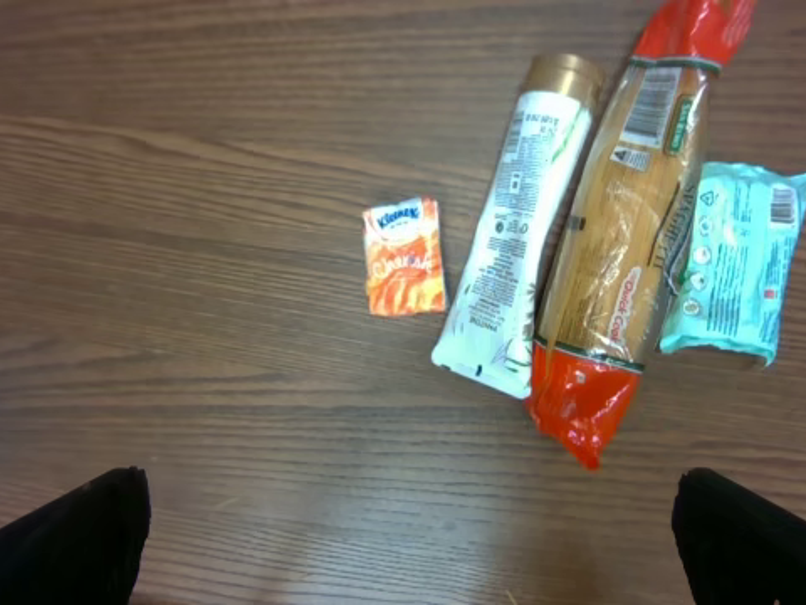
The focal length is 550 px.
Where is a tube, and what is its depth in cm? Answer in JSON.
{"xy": [484, 350], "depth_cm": 35.3}
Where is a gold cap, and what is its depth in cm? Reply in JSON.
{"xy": [561, 74], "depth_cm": 32.6}
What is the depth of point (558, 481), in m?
0.389
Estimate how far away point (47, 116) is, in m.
0.403
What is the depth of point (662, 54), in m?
0.310
